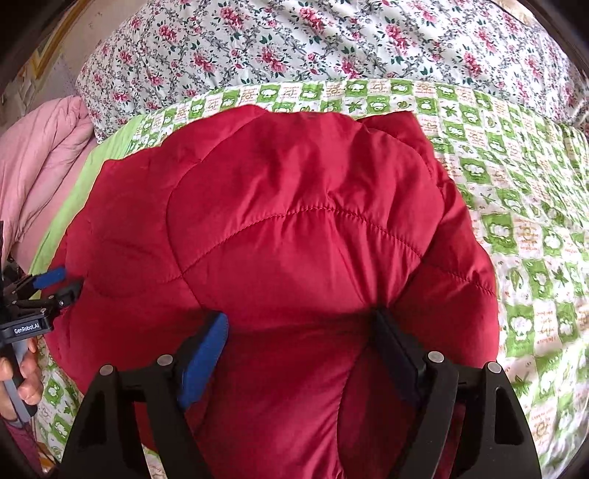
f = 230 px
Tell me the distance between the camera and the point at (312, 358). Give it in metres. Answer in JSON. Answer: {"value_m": 0.096}
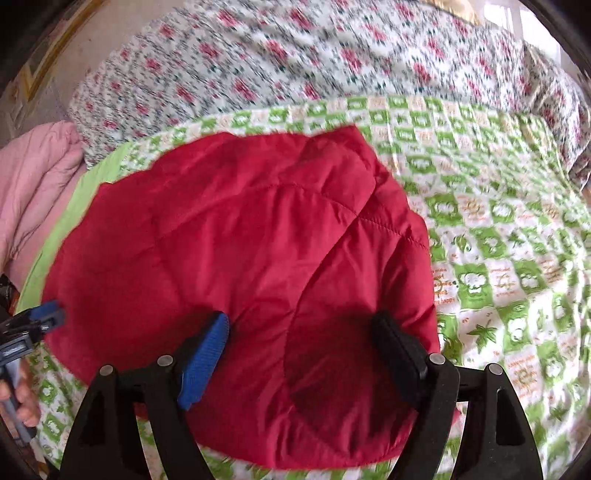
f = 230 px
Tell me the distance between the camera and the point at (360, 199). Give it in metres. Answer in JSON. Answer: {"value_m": 0.152}
